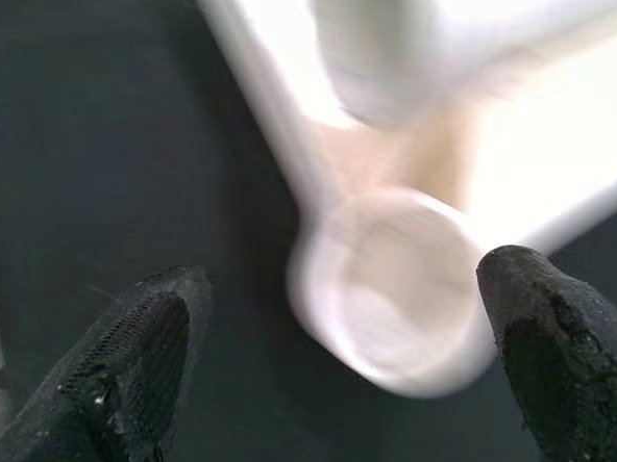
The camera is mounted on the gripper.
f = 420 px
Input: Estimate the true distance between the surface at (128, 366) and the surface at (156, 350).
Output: 0.9 centimeters
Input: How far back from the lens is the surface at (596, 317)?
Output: 6.6 centimeters
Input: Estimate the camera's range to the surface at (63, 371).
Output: 6.4 centimeters
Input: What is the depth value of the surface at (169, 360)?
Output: 7.7 centimeters
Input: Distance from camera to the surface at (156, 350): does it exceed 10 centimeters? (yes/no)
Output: no
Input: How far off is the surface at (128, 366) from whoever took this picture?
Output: 6.4 centimeters
